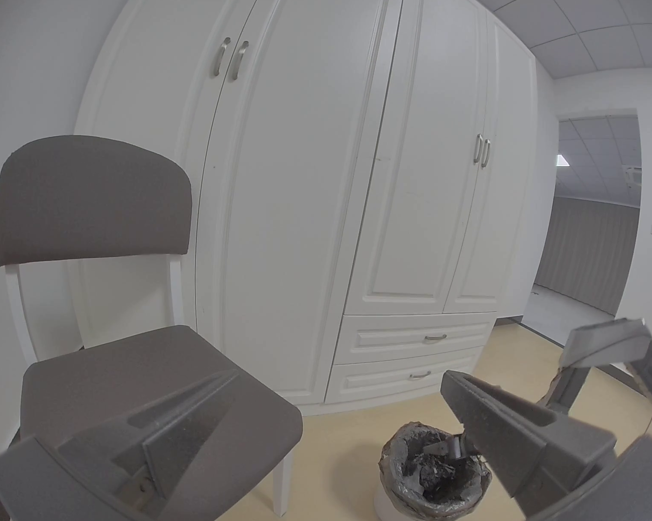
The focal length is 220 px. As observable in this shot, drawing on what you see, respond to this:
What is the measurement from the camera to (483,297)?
796 mm

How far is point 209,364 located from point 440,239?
0.700m

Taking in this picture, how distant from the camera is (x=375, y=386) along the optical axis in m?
0.750

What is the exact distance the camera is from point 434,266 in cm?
67.9

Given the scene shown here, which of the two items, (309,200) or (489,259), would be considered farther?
(489,259)

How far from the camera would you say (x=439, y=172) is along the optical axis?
1.956 feet

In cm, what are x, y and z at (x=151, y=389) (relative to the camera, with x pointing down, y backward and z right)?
(19.1, -25.3, -26.6)

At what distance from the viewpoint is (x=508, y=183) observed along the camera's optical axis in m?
0.684

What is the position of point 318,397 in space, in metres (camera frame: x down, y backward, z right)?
(0.474, -0.693, -0.032)

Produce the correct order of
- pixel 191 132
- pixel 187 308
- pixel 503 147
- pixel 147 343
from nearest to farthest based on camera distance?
1. pixel 147 343
2. pixel 191 132
3. pixel 187 308
4. pixel 503 147

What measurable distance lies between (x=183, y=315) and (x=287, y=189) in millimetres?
384

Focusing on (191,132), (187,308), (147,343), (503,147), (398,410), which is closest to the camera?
(147,343)

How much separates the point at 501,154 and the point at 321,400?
1131 mm

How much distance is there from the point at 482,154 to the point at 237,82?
2.541 feet

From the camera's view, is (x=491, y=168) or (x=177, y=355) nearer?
(x=177, y=355)

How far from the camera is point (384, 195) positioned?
0.572m

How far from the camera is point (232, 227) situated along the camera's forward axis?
0.497 metres

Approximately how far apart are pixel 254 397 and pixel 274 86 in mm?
632

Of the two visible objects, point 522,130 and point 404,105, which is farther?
point 522,130

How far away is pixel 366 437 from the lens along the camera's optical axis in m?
0.650

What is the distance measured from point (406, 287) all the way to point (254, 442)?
58.2 cm

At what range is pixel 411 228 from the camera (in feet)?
2.030

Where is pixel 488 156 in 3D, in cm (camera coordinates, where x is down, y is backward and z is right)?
(-37.1, -62.1, 56.4)
